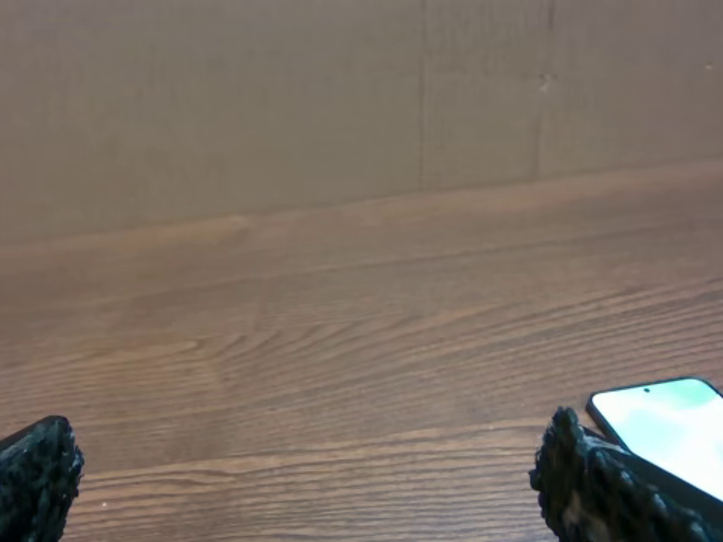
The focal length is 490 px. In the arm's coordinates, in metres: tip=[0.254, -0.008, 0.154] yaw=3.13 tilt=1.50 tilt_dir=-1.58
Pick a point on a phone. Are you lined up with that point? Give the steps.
Phone: pixel (672, 420)
Spot straight below the gripper: below the picture
Error right in the picture ≈ 0.191 m
Error up in the picture ≈ 0.132 m
Picture right, in the arm's axes = (cos(yaw), sin(yaw)) = (cos(3.13), sin(3.13)) = (-1.000, 0.012)
Picture up, in the arm's axes = (-sin(yaw), cos(yaw)) = (-0.012, -1.000)
Move = error right × picture right + error up × picture up = 0.191 × (-1.000, 0.012) + 0.132 × (-0.012, -1.000) = (-0.193, -0.130) m
New position = tip + move = (0.254, -0.008) + (-0.193, -0.130) = (0.061, -0.138) m
Length of the move = √((-0.193)² + (-0.130)²) = 0.233 m
Lined up (within 0.02 m)? 0.233 ≥ 0.02, so no
